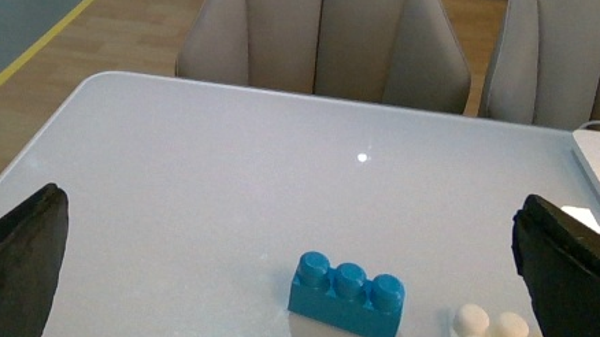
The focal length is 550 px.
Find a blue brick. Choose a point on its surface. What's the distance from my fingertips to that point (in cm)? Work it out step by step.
Where the fingertips would meet: pixel (286, 208), depth: about 10.2 cm
Blue brick: pixel (339, 296), depth: about 45.4 cm
Forward = object depth - fingertip depth = 45.4 - 10.2 = 35.2 cm
Right of the fingertips: about 7.5 cm
Down from the fingertips: about 14.8 cm
Total distance = sqrt(forward^2 + right^2 + down^2) = sqrt(35.2^2 + 7.5^2 + 14.8^2) = 38.9 cm
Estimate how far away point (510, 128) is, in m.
0.781
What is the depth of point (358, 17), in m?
0.847
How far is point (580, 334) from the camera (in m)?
0.081
